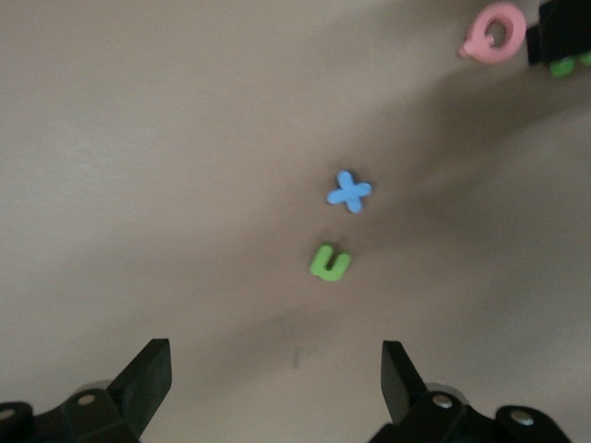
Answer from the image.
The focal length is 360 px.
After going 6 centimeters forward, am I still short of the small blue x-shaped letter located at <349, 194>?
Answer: yes
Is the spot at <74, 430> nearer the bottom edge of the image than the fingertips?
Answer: yes
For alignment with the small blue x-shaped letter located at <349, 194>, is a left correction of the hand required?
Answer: no
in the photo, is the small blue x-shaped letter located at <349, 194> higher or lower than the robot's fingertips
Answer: higher
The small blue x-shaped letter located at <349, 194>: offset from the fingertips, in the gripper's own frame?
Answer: right 4.5 centimeters, up 7.6 centimeters, forward 9.1 centimeters
